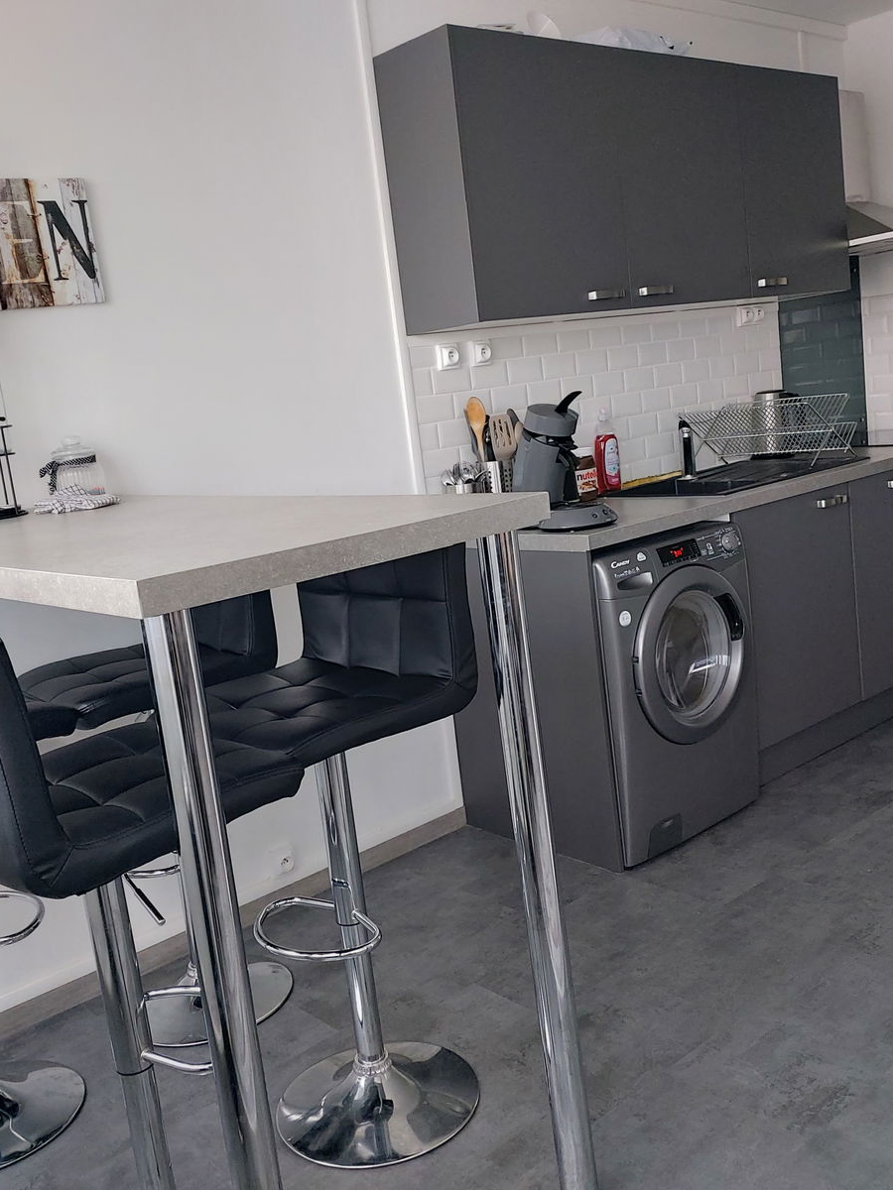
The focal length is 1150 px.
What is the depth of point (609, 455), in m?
3.656
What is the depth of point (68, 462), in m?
2.405
